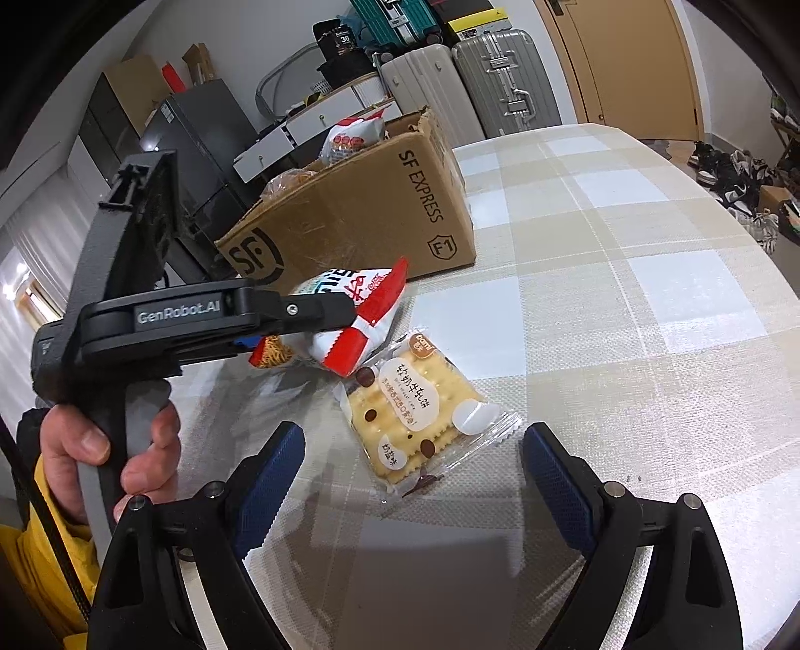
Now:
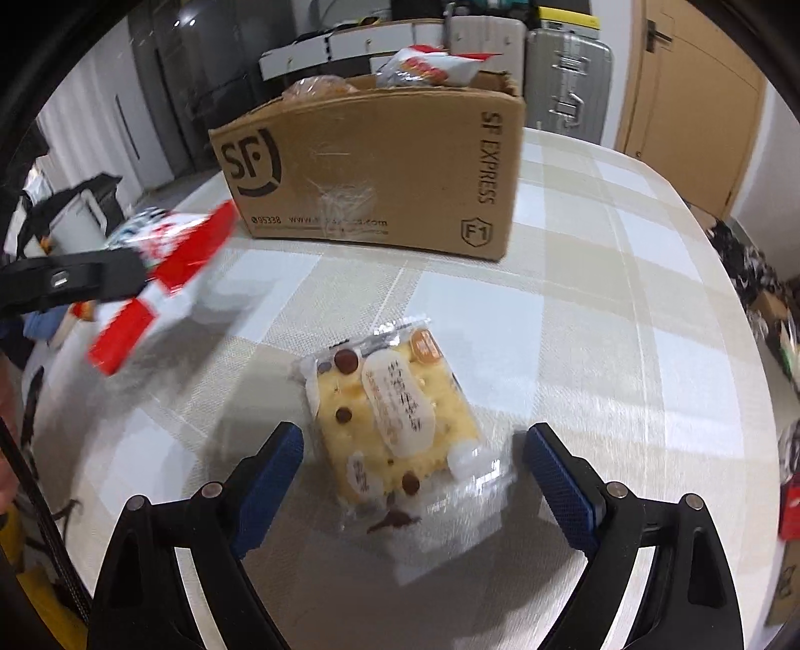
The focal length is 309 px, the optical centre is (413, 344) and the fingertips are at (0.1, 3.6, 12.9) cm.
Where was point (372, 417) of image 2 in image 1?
[392, 410]
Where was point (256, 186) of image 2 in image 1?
[267, 274]
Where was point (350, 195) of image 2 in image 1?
[338, 257]
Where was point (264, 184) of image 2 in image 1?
[273, 271]
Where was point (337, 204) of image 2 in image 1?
[332, 267]
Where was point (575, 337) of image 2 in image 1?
[554, 297]
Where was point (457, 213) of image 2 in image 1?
[422, 238]
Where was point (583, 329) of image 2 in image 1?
[560, 288]
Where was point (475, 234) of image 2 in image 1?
[443, 249]
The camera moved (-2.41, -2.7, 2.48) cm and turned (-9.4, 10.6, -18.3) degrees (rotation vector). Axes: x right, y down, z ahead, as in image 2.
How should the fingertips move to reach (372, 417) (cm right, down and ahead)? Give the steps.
Same point in image 1: (392, 410)
Lens distortion: small
Without the rotation = (392, 410) rotated by (9.4, -10.6, 18.3) degrees = (323, 341)
Shift in y = 341 - 417 = -76 px
Pixels from centre = 341 - 344 = -3 px
Depth = (focal length * move down - pixels from centre * move ahead) / shift = (309 * (-2.7) - (-3) * 2.48) / (-76) = (-834.3 - (-7.44)) / (-76) = -826.86 / (-76) = 10.9 cm
Right of the camera = (x - centre x) * depth / focal length = (372 - 413) * 10.9 / 309 = -1.4 cm
Down from the camera = (y - centre y) * depth / focal length = (417 - 344) * 10.9 / 309 = 2.6 cm
From the fingertips = (right, down, depth) - fingertips = (-1.4, 2.6, 10.9) - (0.1, 3.6, 12.9) = (-1.5, -1.0, -2.0) cm
If I closed now, would that point be between the fingertips? maybe
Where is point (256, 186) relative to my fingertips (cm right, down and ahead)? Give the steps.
Same point in image 1: (267, 274)
Lens distortion: too large to triangulate
Depth ≈ 15.9 cm
Right of the camera ≈ -10.0 cm
Down from the camera ≈ -10.1 cm
From the fingertips = (right, down, depth) - fingertips = (-10.0, -10.1, 15.9) - (0.1, 3.6, 12.9) = (-10.1, -13.7, 3.0) cm
If I closed now, would that point be between the fingertips? no
